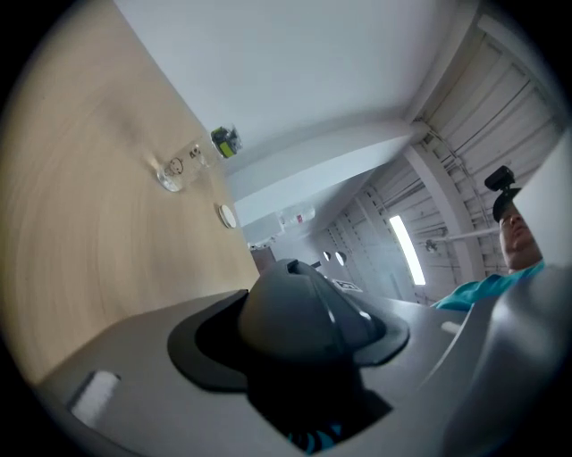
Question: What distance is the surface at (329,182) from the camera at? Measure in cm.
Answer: 125.7cm

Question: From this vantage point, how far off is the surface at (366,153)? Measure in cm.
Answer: 97.9cm

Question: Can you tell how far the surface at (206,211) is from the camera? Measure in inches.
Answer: 12.6in

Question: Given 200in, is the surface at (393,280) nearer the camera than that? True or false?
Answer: True

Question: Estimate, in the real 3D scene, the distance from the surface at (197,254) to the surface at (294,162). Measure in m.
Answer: 0.909m

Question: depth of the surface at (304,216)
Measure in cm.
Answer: 149.3cm

